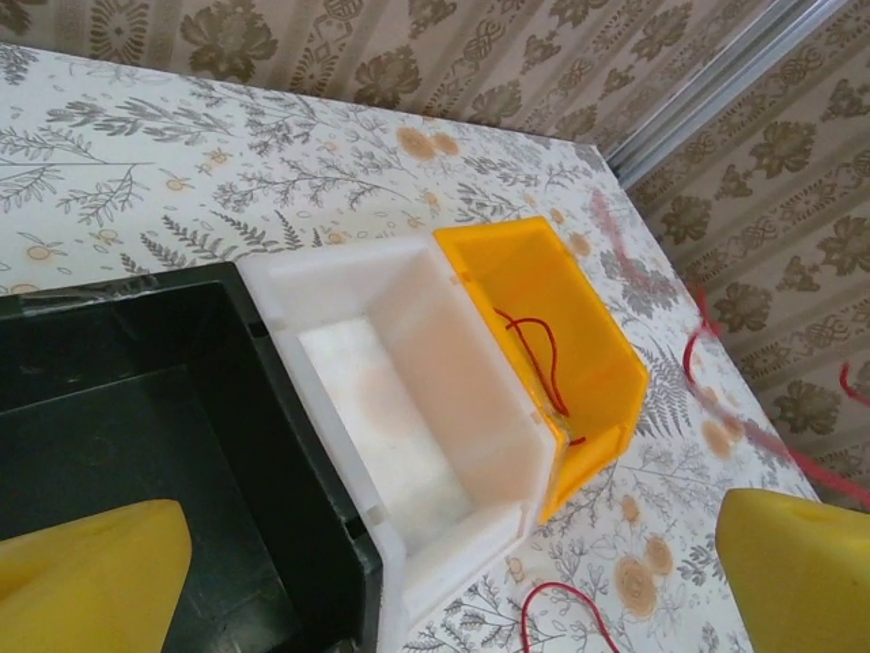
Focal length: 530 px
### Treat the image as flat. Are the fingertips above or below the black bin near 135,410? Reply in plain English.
In the image, the fingertips are below the black bin near 135,410.

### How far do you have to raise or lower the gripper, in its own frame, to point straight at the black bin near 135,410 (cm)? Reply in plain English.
In the gripper frame, the vertical correction needed to align with the black bin near 135,410 is 7.1 centimeters down.

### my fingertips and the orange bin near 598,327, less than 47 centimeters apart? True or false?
true

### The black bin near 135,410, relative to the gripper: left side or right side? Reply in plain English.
left

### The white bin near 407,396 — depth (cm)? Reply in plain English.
33.8 centimeters from the camera.

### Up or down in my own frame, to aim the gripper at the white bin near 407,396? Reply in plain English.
For pointing at the white bin near 407,396, the required vertical shift in gripper coordinates is down.

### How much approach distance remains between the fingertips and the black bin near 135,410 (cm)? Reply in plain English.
Roughly 13.6 centimeters ahead of the tips.

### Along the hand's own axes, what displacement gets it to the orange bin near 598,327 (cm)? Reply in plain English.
Move the gripper 10.9 centimeters right, 9.1 centimeters down and 26.6 centimeters forward.

